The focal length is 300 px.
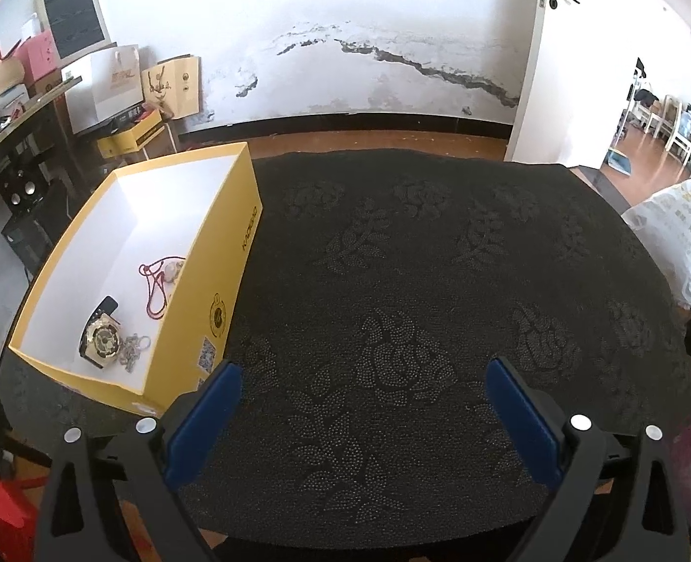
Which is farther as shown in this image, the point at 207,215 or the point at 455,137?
the point at 455,137

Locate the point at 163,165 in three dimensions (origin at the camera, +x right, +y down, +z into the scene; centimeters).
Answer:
(-25.7, -15.9, 34.4)

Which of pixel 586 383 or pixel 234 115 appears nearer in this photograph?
pixel 586 383

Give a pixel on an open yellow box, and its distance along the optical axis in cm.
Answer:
(234, 270), 31.1 cm

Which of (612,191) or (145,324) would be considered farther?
(612,191)

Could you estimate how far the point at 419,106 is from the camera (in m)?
1.424

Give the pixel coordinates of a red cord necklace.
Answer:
[160,275]

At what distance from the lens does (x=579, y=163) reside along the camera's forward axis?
1.348 m

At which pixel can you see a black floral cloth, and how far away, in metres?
(433,299), 0.313 metres

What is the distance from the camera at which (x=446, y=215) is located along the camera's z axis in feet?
1.303

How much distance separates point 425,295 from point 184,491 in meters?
0.315

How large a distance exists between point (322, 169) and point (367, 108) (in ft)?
4.056

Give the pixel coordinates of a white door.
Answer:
[601,53]

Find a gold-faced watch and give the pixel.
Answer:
(101, 340)

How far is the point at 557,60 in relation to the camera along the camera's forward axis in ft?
2.462

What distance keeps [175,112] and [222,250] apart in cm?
146.5

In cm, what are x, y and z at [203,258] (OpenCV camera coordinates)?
(-12.3, -1.9, 24.0)

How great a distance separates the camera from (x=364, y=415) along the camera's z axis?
0.792 ft

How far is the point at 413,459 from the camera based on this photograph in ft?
0.704

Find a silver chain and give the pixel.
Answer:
[133,350]

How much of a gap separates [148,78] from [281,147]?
2.948 feet

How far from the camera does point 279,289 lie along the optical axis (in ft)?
1.078

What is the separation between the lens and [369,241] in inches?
14.54
